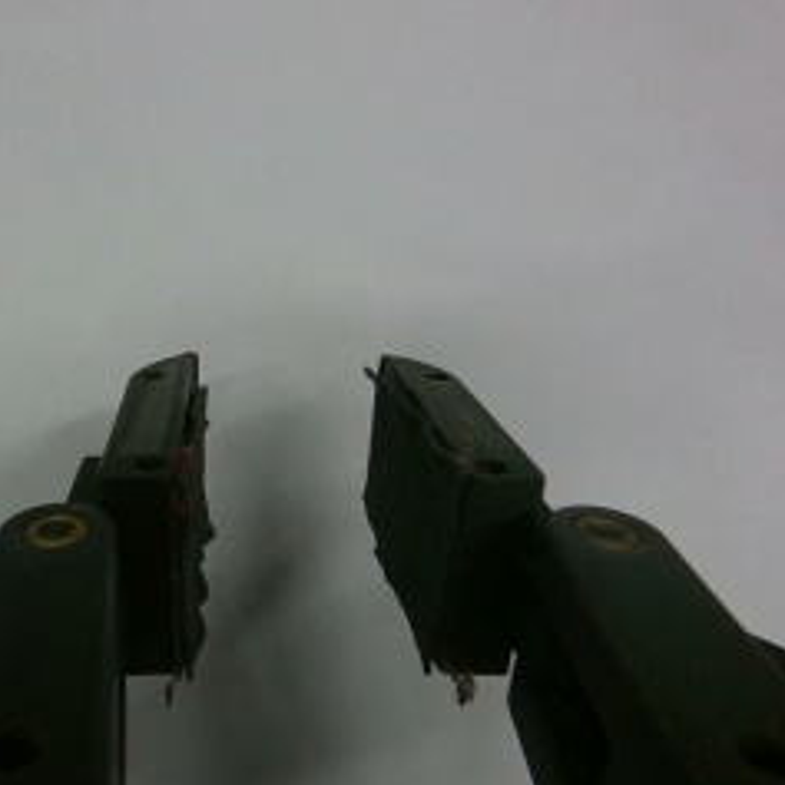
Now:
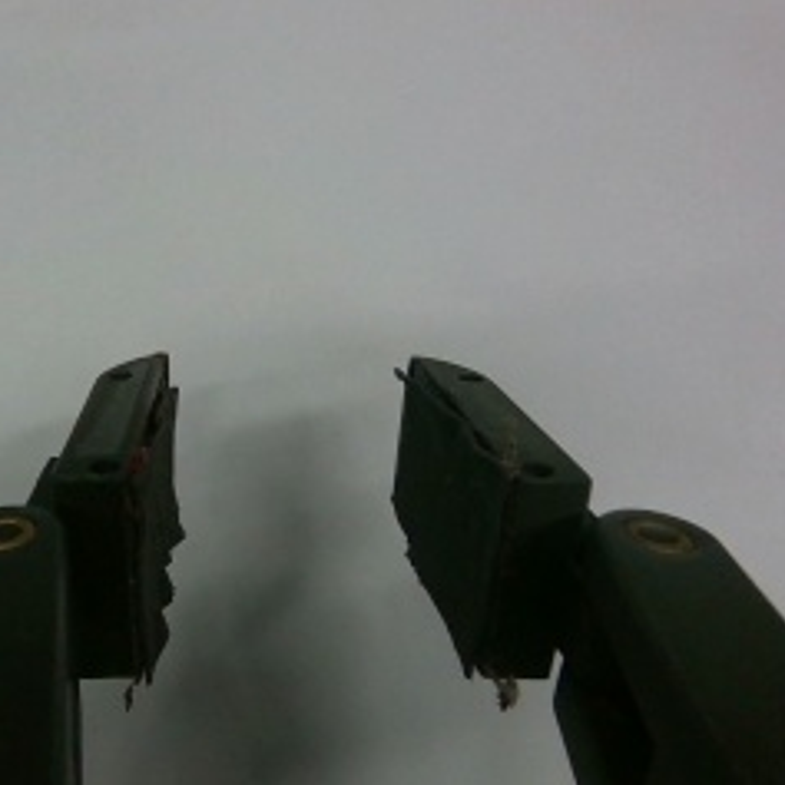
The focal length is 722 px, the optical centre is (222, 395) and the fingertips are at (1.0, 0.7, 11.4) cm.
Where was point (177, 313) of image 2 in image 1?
[165, 303]
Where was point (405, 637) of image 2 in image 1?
[381, 635]
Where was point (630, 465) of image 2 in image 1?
[592, 452]
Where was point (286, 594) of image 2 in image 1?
[269, 594]
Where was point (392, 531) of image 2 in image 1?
[364, 529]
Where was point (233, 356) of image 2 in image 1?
[220, 348]
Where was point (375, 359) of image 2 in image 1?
[355, 348]
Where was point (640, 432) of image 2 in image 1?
[601, 418]
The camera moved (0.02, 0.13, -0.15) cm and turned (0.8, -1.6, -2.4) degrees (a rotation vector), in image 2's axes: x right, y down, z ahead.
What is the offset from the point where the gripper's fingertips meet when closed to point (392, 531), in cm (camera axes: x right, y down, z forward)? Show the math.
Match in image 1: (364, 529)
Lens distortion: too large to triangulate
Depth by eye ≈ 12.8 cm
Right of the camera = (x - centre x) * depth / focal length = (392 - 222) * 12.8 / 722 = 3.0 cm
Down from the camera = (y - centre y) * depth / focal length = (531 - 395) * 12.8 / 722 = 2.4 cm
From the fingertips = (right, down, depth) - fingertips = (3.0, 2.4, 12.8) - (1.0, 0.7, 11.4) = (2.0, 1.7, 1.4) cm
Between the fingers? no
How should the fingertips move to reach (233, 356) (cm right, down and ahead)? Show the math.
Match in image 1: (220, 348)
Lens distortion: small
With the camera's turn undone = (220, 348) rotated by (-0.8, 1.6, 2.4) degrees = (242, 358)
Shift in x = 242 - 233 = 9 px, too small to triangulate
Depth by eye ≈ 14.6 cm
Right of the camera = (x - centre x) * depth / focal length = (233 - 222) * 14.6 / 722 = 0.2 cm
Down from the camera = (y - centre y) * depth / focal length = (356 - 395) * 14.6 / 722 = -0.8 cm
From the fingertips = (right, down, depth) - fingertips = (0.2, -0.8, 14.6) - (1.0, 0.7, 11.4) = (-0.8, -1.5, 3.2) cm
Between the fingers? no
